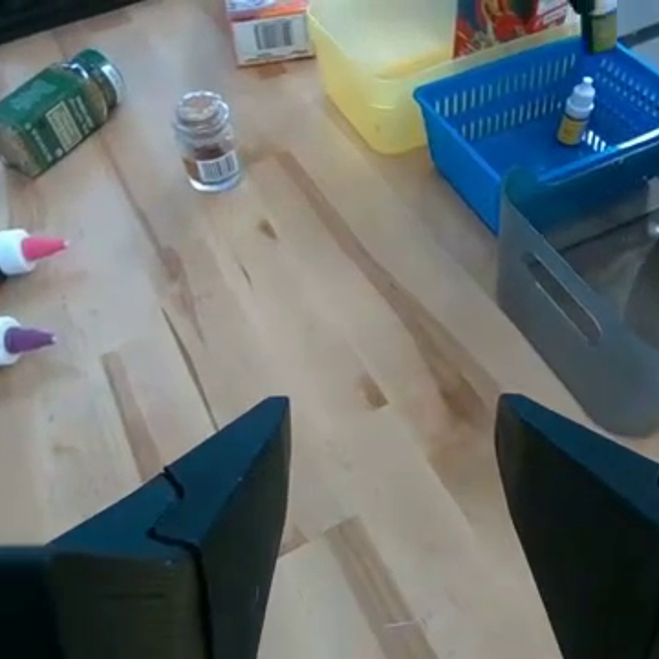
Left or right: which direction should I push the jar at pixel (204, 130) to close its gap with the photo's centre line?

Right.

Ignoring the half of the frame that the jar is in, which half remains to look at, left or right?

Right.

